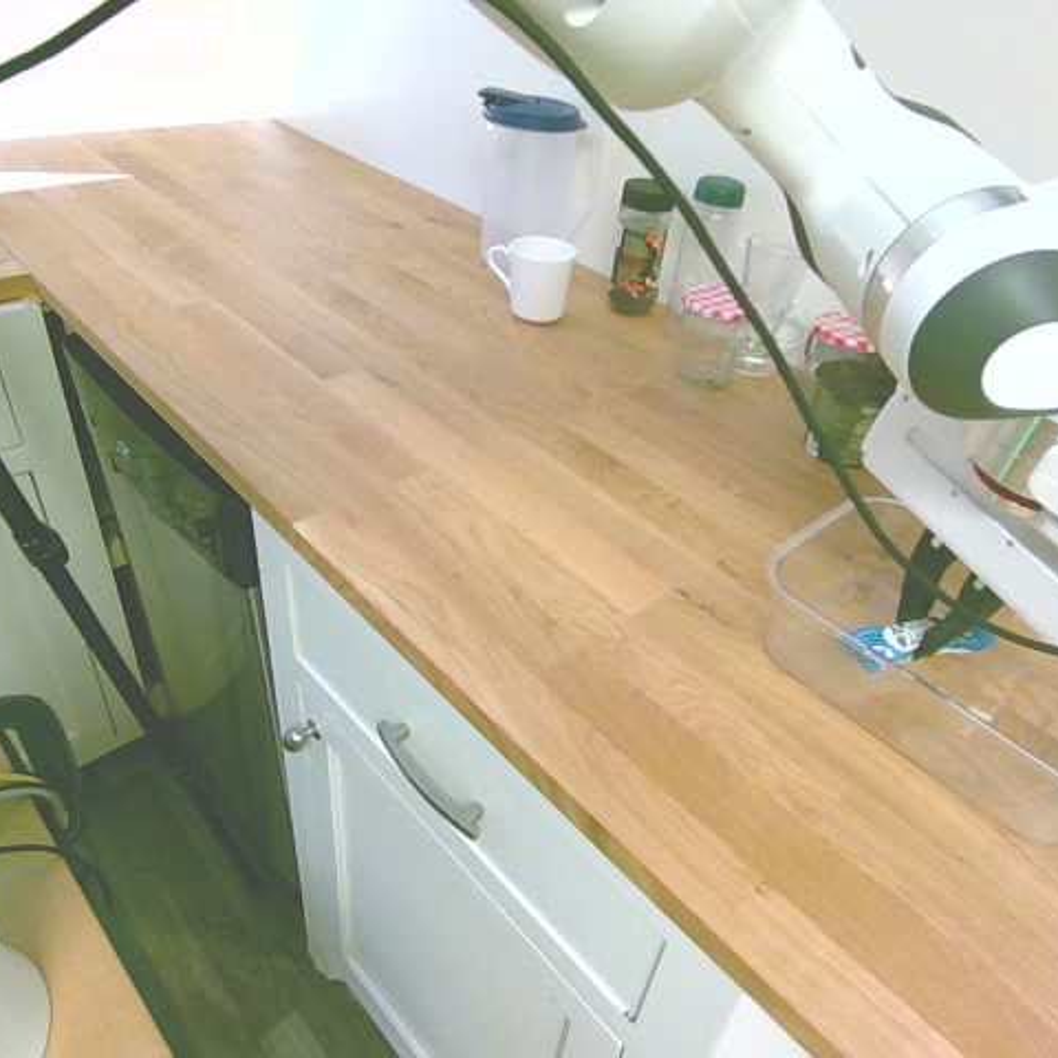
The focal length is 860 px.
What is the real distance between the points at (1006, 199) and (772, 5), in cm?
16.9
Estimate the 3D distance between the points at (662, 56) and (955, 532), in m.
0.374
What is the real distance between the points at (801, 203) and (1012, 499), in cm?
19.8
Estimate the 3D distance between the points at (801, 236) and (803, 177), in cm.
4.4
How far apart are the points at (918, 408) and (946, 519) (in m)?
0.070
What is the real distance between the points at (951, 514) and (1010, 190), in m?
0.214
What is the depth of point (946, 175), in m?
0.386
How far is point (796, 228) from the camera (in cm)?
46.2
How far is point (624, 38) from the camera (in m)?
0.250
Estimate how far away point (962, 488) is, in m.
0.513
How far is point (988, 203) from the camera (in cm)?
36.3
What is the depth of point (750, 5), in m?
0.247
